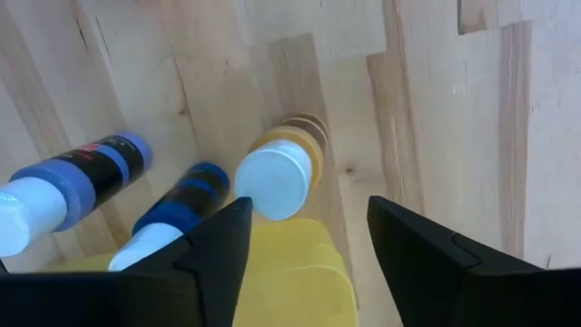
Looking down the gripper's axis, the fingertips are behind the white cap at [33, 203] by 0.9 centimetres.
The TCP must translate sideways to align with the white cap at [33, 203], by 11.4 centimetres left.
